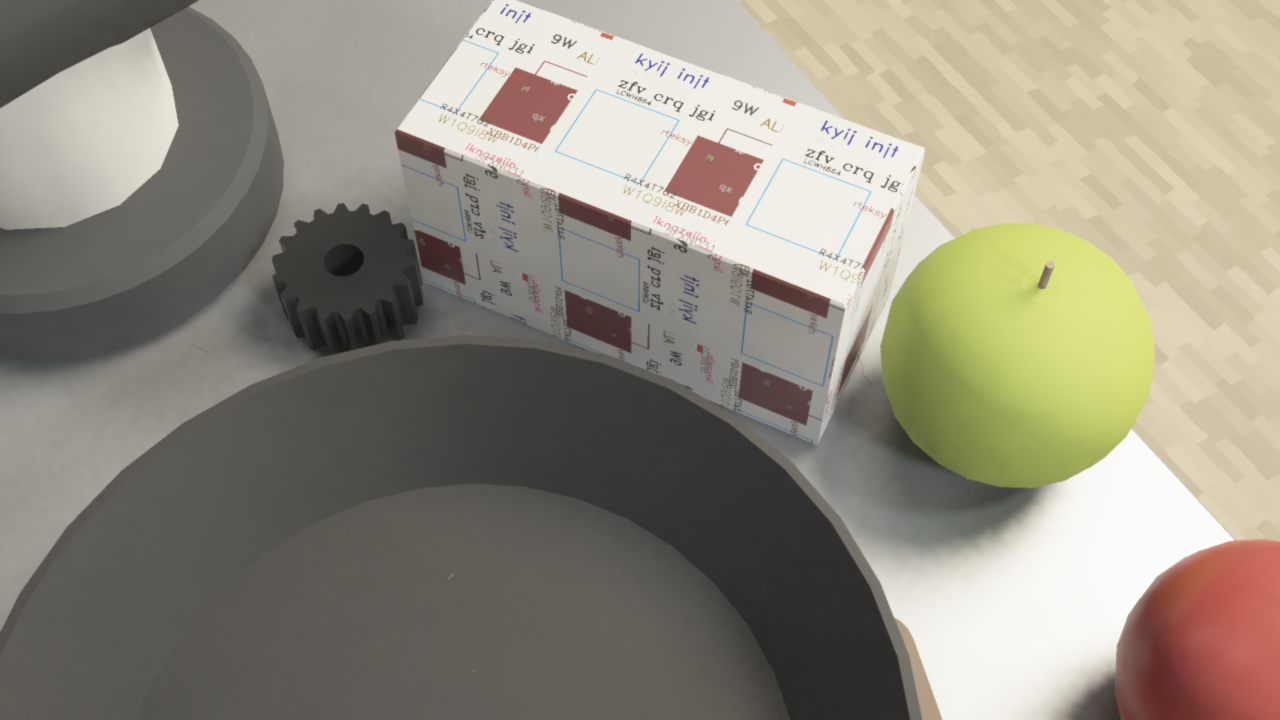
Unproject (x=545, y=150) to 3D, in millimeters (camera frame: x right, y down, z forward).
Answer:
(-27, -60, 444)

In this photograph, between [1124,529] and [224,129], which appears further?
[224,129]

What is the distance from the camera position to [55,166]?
46.2cm

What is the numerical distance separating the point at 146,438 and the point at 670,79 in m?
0.197

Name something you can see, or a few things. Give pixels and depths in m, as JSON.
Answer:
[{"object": "box", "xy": [657, 212], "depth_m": 0.433}]

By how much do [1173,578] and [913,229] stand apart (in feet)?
0.545

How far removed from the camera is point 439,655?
1.442ft

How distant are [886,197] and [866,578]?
0.107 m

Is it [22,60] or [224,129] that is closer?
[22,60]

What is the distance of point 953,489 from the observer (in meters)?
0.474

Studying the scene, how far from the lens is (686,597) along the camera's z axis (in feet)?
1.473

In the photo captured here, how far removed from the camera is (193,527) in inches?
17.30

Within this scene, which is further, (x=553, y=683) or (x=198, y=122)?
(x=198, y=122)

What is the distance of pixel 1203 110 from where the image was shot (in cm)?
166.5

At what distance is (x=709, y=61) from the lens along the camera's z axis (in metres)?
0.567

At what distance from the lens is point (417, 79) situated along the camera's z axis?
56.2cm

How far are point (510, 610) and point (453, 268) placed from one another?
0.380 ft

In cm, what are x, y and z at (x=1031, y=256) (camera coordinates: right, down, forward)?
(10.9, -2.9, 43.3)
